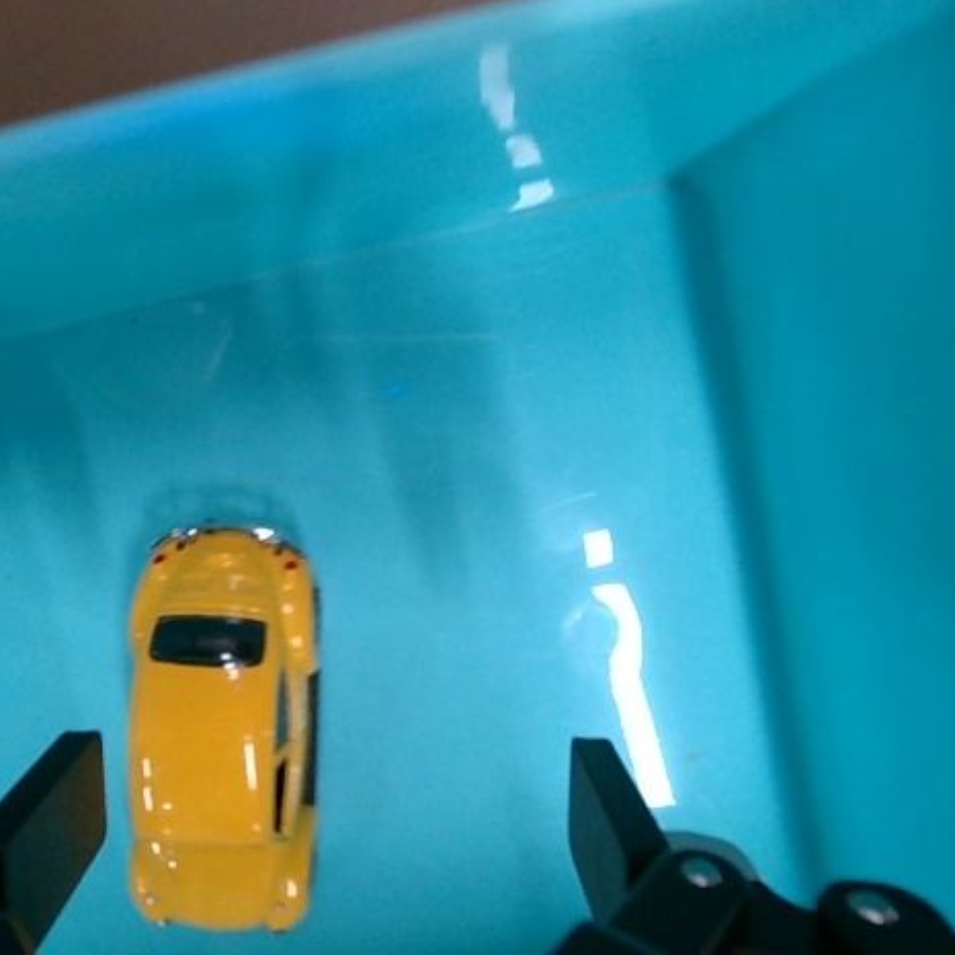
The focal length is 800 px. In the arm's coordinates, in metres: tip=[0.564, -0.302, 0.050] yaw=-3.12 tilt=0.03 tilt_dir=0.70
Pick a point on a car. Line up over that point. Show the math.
Car: pixel (226, 726)
Where the gripper would land: (360, 659)
Gap right in the picture ≈ -0.029 m
Gap up in the picture ≈ -0.002 m
Picture right, in the arm's axes = (cos(yaw), sin(yaw)) = (cos(-3.12), sin(-3.12)) = (-1.000, -0.022)
Picture up, in the arm's axes = (-sin(yaw), cos(yaw)) = (0.022, -1.000)
Move = gap right · picture right + gap up · picture up = -0.029 · (-1.000, -0.022) + (-0.002) · (0.022, -1.000) = (0.029, 0.003) m
Target = tip + move = (0.564, -0.302) + (0.029, 0.003) = (0.593, -0.299) m
Length of the move = √(0.029² + 0.003²) = 0.029 m
Lined up to begin with (within 0.02 m)? 0.029 ≥ 0.02, so no
